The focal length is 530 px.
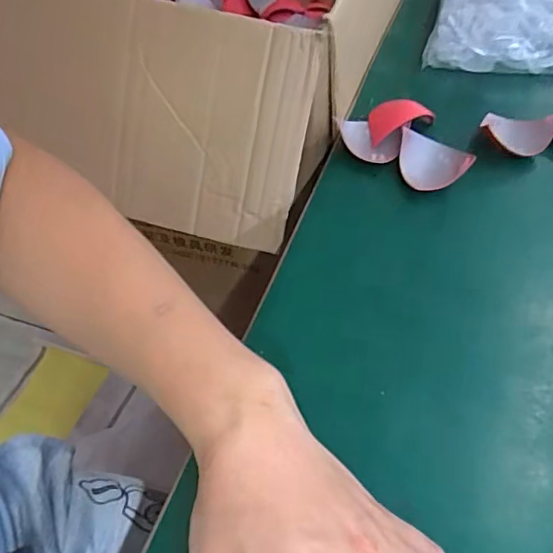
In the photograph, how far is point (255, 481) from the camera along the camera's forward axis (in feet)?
0.750

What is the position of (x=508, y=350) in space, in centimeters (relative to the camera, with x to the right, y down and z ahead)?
(15.4, 4.9, 34.3)

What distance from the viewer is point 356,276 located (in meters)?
0.385

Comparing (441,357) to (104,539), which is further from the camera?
(104,539)

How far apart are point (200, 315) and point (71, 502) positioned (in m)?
0.226

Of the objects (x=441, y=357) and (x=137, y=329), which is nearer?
(x=137, y=329)

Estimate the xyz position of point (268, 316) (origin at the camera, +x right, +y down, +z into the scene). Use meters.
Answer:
(-0.005, 0.029, 0.368)

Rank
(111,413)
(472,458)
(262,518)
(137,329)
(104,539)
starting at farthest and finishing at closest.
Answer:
(111,413)
(104,539)
(472,458)
(137,329)
(262,518)

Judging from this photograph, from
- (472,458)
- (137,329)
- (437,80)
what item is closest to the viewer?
(137,329)

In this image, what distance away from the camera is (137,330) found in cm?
27.1

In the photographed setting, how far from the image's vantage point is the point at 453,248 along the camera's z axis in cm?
38.8

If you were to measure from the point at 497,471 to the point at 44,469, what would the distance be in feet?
1.083

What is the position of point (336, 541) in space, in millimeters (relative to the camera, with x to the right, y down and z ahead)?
(26, 114, 217)

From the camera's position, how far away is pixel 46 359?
1.113 meters

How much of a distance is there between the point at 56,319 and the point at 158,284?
63 millimetres

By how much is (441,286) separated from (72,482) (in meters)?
0.330

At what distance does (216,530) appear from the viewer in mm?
225

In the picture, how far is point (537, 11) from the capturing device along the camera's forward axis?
0.524 meters

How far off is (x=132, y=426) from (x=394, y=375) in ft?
2.513

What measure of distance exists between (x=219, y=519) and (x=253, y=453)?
1.24 inches

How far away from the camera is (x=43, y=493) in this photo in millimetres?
390

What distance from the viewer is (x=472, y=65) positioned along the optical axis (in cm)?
53.2

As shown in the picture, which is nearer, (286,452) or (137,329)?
(286,452)
